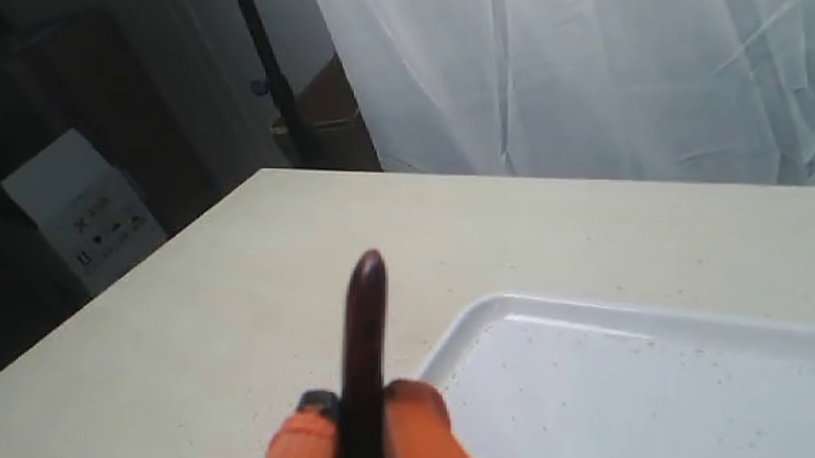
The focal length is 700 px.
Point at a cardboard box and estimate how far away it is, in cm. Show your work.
Location: (80, 203)
Edges: (47, 240), (125, 178)
Size in pixels = sqrt((125 - 47)^2 + (240 - 178)^2) = 100 px
Real size: about 21.0 cm
Distance from the camera = focal length * real size / size in pixels = 700 * 21.0 / 100 = 147.0 cm
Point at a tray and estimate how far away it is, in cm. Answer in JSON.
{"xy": [648, 433], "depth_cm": 35.1}
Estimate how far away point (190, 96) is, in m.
1.648
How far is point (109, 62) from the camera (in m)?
1.634
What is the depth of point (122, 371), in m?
0.593
